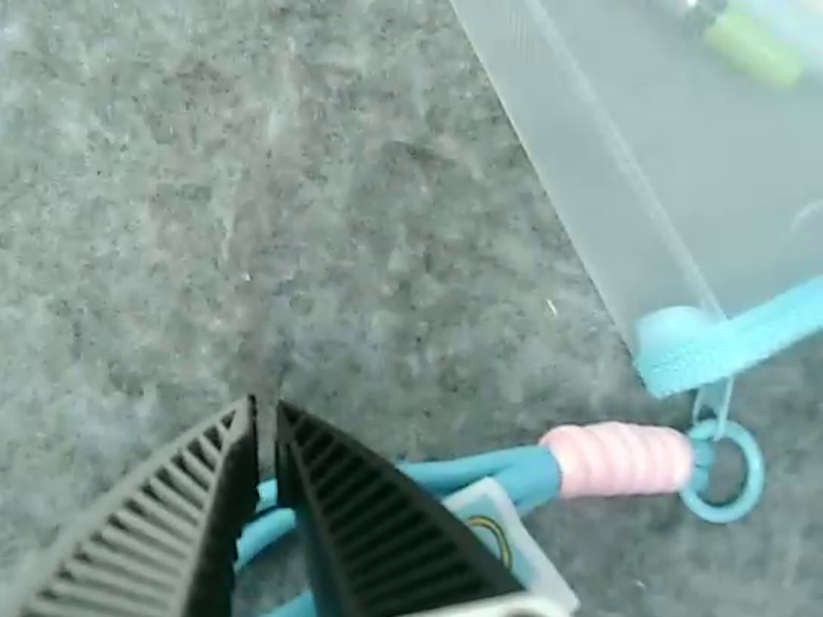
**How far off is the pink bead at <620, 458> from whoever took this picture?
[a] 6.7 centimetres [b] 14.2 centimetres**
[b] 14.2 centimetres

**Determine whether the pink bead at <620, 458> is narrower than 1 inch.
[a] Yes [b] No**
[a] Yes

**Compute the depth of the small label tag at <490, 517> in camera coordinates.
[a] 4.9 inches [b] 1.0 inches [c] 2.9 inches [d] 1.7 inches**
[a] 4.9 inches

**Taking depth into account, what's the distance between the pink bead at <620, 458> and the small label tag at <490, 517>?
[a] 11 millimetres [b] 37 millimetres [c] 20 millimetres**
[b] 37 millimetres

